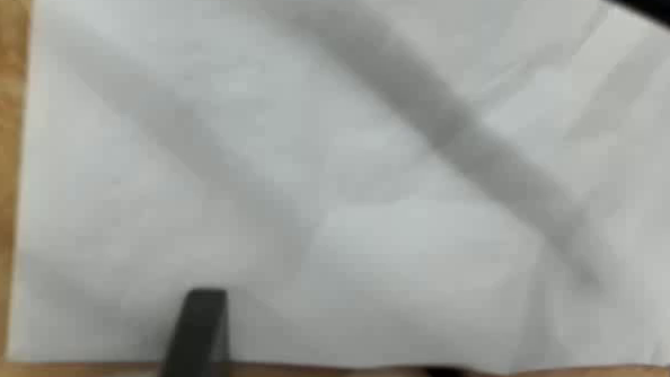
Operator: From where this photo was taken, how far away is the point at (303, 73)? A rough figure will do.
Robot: 154 millimetres
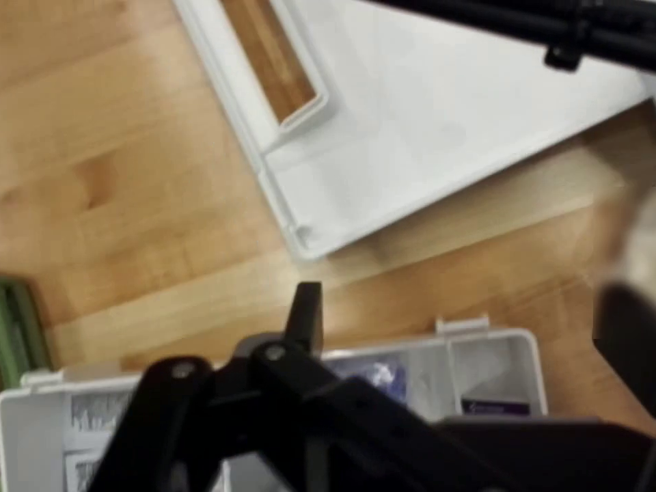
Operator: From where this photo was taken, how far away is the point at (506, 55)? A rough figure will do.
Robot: 235 millimetres
